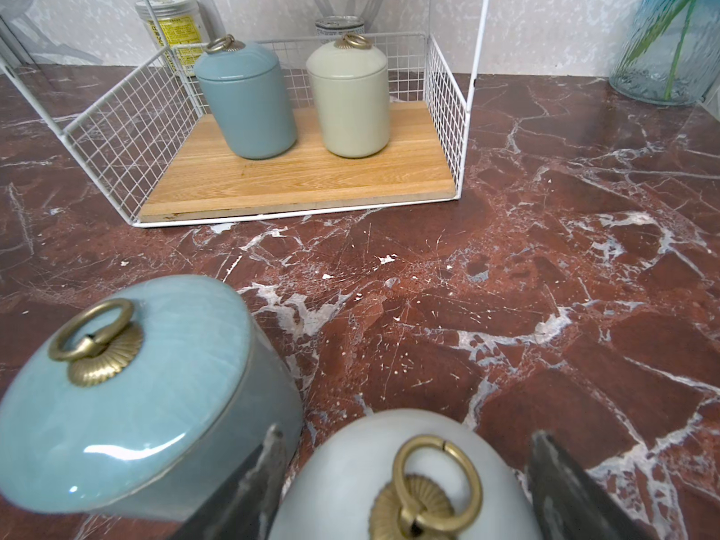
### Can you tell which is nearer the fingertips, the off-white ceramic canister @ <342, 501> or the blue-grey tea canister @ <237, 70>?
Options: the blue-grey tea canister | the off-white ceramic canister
the off-white ceramic canister

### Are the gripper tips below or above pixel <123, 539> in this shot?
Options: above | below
above

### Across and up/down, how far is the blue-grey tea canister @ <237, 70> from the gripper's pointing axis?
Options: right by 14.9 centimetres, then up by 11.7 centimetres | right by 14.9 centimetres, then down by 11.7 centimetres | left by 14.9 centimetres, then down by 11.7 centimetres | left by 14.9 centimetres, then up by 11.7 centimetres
left by 14.9 centimetres, then up by 11.7 centimetres

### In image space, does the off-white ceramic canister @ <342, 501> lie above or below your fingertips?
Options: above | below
below

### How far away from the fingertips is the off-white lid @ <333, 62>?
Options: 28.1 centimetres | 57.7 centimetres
28.1 centimetres

